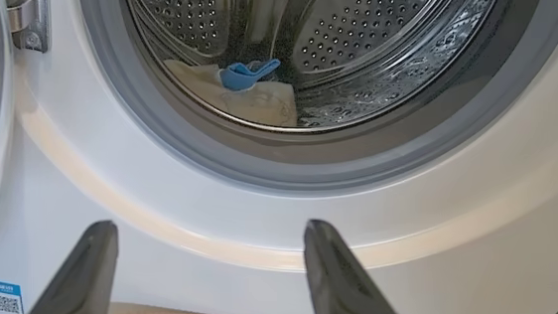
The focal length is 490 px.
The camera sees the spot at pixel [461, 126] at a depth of 0.389 metres.
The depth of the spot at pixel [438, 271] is 0.454 metres.
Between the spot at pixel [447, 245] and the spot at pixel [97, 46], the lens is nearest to the spot at pixel [97, 46].
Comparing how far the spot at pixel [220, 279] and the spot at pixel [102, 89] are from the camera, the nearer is the spot at pixel [102, 89].
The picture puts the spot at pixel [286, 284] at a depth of 0.464 metres.
